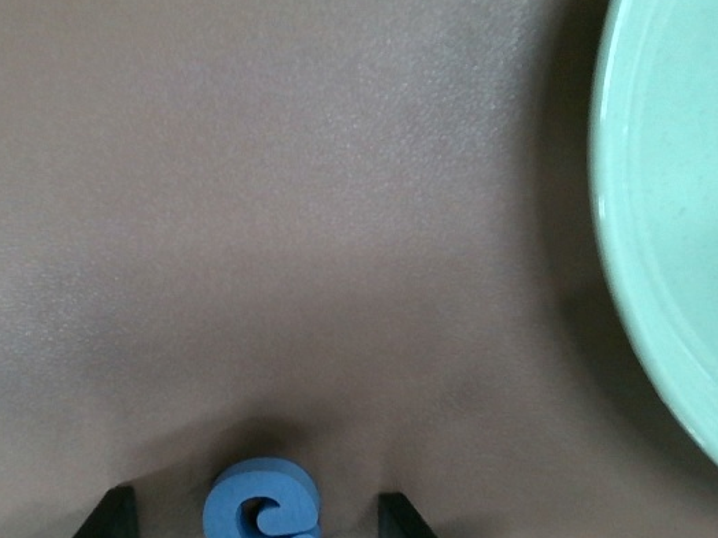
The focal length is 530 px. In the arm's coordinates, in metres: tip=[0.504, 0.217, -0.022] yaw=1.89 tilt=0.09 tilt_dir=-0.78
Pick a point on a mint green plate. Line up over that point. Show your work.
Mint green plate: at (661, 108)
Where the gripper would land: (258, 505)
Gap right in the image ~ 0.097 m
Gap up in the image ~ 0.111 m
Image right, in the arm's axes = (cos(yaw), sin(yaw)) = (cos(1.89), sin(1.89)) = (-0.314, 0.949)
Image up, in the arm's axes = (-sin(yaw), cos(yaw)) = (-0.949, -0.314)
Move = gap right * image right + gap up * image up = 0.097 * (-0.314, 0.949) + 0.111 * (-0.949, -0.314) = (-0.136, 0.057) m
Target = tip + move = (0.504, 0.217) + (-0.136, 0.057) = (0.368, 0.274) m
Length of the move = sqrt((-0.136)**2 + 0.057**2) = 0.147 m
Lined up before moving (within 0.02 m)? 0.147 >= 0.02, so no
